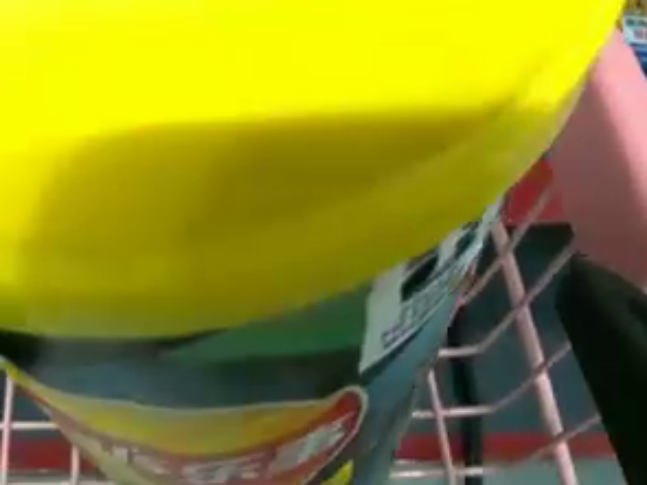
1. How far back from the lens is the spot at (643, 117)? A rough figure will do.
Approximately 18 centimetres.
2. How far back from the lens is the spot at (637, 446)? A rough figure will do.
Approximately 11 centimetres.
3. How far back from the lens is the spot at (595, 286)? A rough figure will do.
Approximately 12 centimetres.
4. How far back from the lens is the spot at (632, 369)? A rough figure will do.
Approximately 11 centimetres.
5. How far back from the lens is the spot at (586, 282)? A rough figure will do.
Approximately 12 centimetres.
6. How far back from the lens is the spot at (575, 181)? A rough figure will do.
Approximately 19 centimetres.
